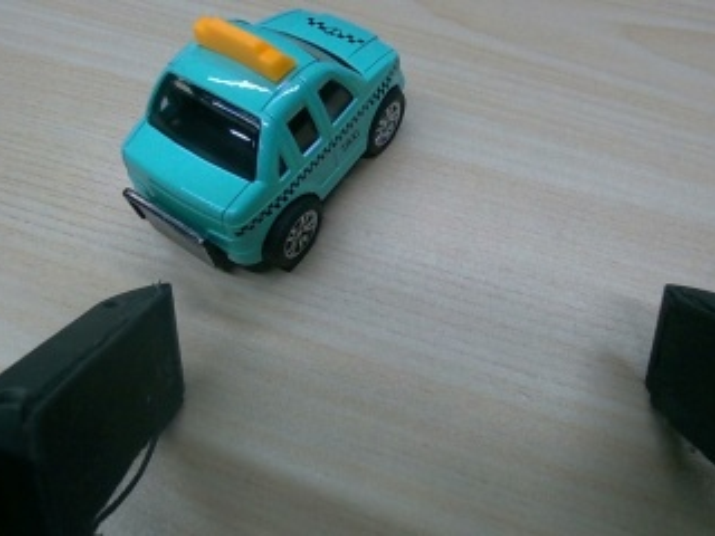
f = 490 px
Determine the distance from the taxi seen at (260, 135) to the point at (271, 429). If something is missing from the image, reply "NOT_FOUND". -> ~5.6 centimetres
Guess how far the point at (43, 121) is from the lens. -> That's 13.3 centimetres.
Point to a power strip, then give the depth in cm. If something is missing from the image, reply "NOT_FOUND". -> NOT_FOUND
